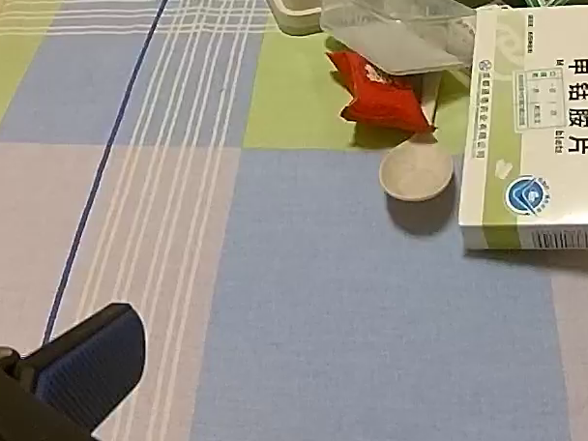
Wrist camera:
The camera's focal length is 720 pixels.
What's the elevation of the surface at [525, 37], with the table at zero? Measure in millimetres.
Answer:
about 51 millimeters
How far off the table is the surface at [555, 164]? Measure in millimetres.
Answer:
about 40 millimeters
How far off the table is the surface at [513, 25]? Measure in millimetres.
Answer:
about 51 millimeters
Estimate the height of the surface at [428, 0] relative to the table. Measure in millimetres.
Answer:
about 29 millimeters
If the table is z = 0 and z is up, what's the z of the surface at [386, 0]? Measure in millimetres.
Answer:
about 24 millimeters
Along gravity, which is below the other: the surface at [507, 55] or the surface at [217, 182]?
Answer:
the surface at [217, 182]
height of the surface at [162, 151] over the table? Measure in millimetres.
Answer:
about 0 millimeters
